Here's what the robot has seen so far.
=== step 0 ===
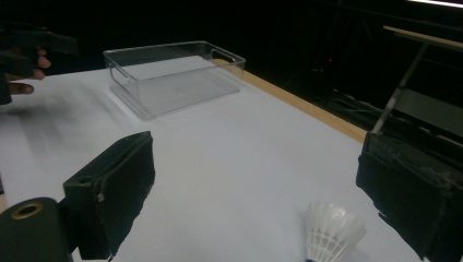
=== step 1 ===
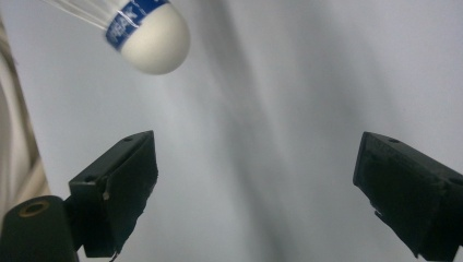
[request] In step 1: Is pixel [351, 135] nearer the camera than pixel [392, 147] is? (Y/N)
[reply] N
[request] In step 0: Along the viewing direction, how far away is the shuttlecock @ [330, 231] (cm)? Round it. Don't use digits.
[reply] twenty-four centimetres
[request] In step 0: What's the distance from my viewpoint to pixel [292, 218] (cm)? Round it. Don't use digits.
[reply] twenty-nine centimetres
